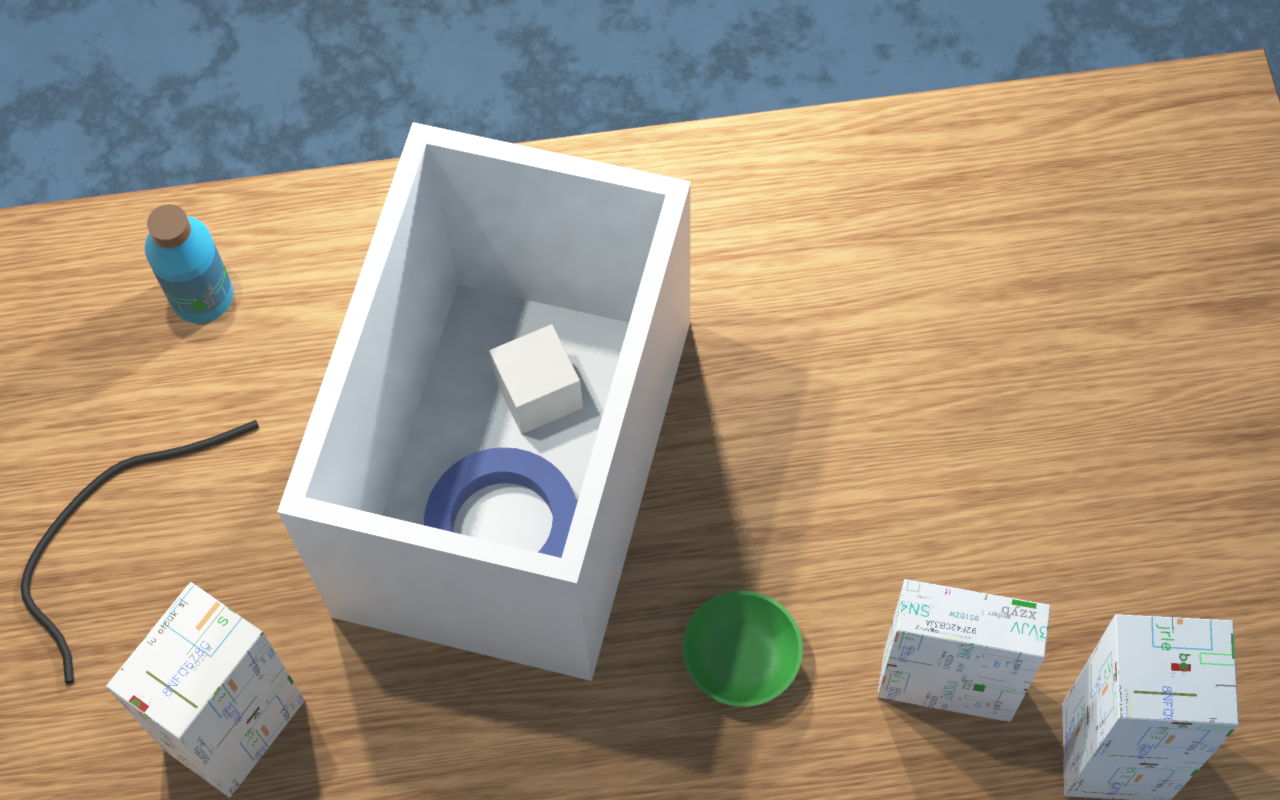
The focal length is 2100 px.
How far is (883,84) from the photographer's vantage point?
2.644 meters

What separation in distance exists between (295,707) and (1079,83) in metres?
0.806

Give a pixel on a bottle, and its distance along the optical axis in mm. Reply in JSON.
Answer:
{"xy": [187, 265], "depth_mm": 1577}

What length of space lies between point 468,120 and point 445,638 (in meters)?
1.229

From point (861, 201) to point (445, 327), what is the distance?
34.9 cm

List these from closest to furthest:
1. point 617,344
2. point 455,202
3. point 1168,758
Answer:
1. point 1168,758
2. point 455,202
3. point 617,344

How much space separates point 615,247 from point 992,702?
1.389 feet

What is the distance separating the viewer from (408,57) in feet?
8.779

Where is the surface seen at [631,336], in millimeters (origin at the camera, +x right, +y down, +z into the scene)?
(-6, -42, 1399)

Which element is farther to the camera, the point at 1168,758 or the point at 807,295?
the point at 807,295

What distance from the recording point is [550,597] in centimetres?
137.2

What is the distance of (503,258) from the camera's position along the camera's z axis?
62.90 inches

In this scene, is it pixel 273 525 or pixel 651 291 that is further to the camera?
pixel 273 525

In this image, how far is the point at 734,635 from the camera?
1.538 m

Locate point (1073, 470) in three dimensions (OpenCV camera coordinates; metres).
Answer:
(0.328, 0.053, 1.589)

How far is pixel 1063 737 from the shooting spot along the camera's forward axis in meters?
1.503

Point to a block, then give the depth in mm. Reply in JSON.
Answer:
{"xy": [536, 379], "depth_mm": 1569}

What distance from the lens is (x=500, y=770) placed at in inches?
59.28

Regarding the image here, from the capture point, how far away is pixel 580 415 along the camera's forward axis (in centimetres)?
161.3
